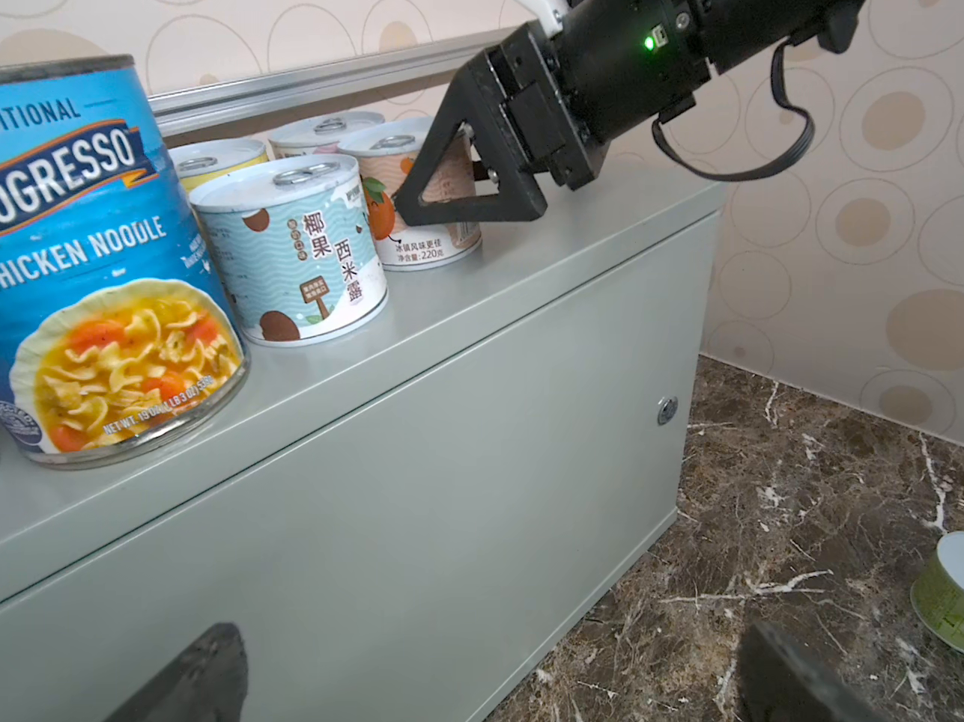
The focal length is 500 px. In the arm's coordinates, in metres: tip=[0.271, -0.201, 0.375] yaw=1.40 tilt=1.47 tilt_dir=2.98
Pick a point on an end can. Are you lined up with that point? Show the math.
End can: pixel (431, 249)
Spot straight below the gripper: below the picture
Gap right in the picture ≈ -0.030 m
Gap up in the picture ≈ 0.212 m
Picture right, in the arm's axes = (cos(yaw), sin(yaw)) = (cos(1.40), sin(1.40)) = (0.170, 0.985)
Picture up, in the arm's axes = (-sin(yaw), cos(yaw)) = (-0.985, 0.170)
Move = gap right × picture right + gap up × picture up = -0.030 × (0.170, 0.985) + 0.212 × (-0.985, 0.170) = (-0.214, 0.006) m
Target = tip + move = (0.271, -0.201) + (-0.214, 0.006) = (0.057, -0.195) m
Length of the move = √((-0.214)² + 0.006²) = 0.214 m
Lined up (within 0.02 m)? 0.214 ≥ 0.02, so no
